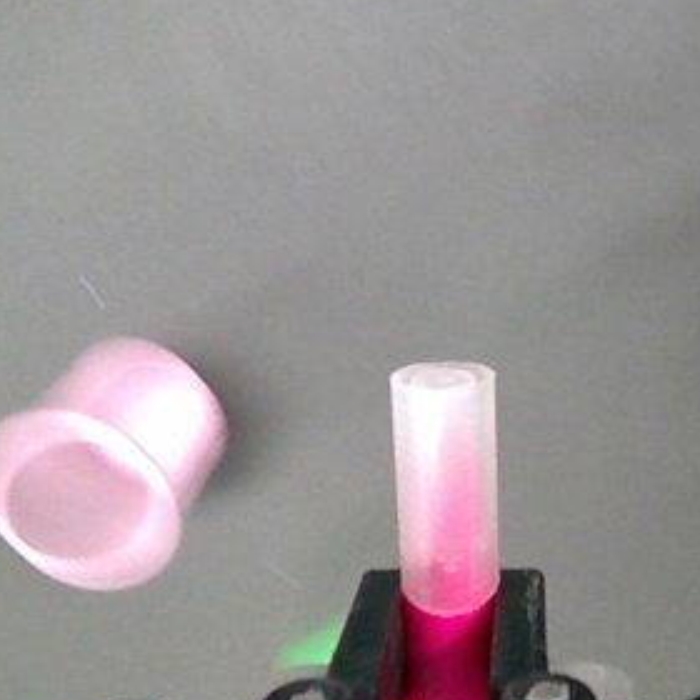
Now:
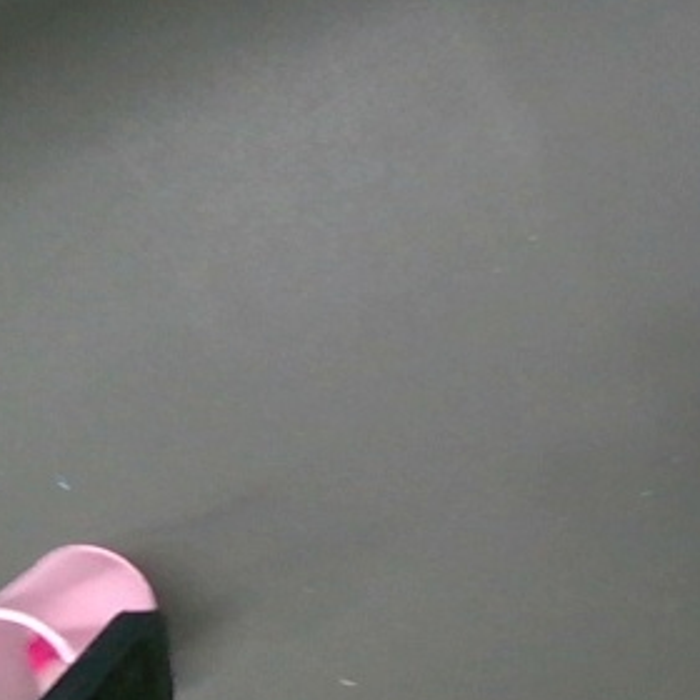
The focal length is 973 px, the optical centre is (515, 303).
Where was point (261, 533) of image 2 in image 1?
[309, 313]
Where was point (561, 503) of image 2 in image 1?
[628, 246]
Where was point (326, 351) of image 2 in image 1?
[353, 106]
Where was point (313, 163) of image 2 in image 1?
out of view
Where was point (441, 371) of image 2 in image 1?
[483, 114]
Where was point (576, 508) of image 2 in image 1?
[644, 249]
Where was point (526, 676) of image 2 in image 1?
[604, 426]
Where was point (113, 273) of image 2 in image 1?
[98, 44]
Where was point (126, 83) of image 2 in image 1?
out of view
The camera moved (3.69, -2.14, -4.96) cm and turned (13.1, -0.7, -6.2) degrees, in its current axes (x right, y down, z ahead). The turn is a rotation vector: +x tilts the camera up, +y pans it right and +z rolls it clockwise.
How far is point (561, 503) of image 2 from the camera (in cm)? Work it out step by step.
Match in image 1: (628, 246)
Lens distortion: small
Without the rotation = (628, 246) rotated by (-13.1, 0.7, 6.2) degrees = (635, 483)
Disparity in x = 635 - 561 = 74 px
Pixels from centre = 635 - 515 = 120 px
Depth = (focal length × move right - pixels from centre × move ahead) / disparity = (973 × 3.69 - 120 × (-4.96)) / 74 = (3590.37 - (-595.2)) / 74 = 4185.57 / 74 = 56.6 cm
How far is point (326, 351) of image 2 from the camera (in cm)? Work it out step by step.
Match in image 1: (353, 106)
Lens distortion: small
Without the rotation = (353, 106) rotated by (-13.1, 0.7, 6.2) degrees = (378, 316)
Disparity in x = 378 - 326 = 52 px
Pixels from centre = 378 - 515 = -137 px
Depth = (focal length × move right - pixels from centre × move ahead) / disparity = (973 × 3.69 - (-137) × (-4.96)) / 52 = (3590.37 - 679.52) / 52 = 2910.85 / 52 = 56.0 cm
